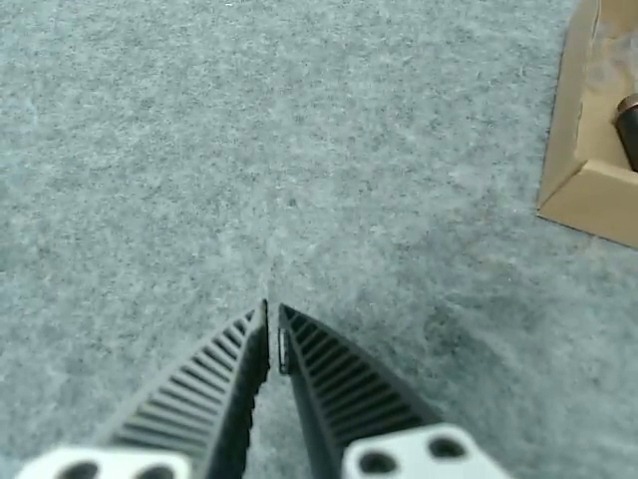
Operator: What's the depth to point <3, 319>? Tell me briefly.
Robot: 17.9 centimetres or so.
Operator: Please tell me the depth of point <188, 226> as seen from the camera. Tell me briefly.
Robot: Close to 19.2 centimetres.
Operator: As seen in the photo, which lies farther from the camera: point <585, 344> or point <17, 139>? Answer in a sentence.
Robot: It's point <17, 139>.
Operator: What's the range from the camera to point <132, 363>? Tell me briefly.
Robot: 16.7 centimetres, roughly.
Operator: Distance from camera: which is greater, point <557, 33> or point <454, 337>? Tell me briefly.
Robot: Probably point <557, 33>.
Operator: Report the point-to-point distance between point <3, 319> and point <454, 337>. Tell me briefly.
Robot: approx 17.8 centimetres
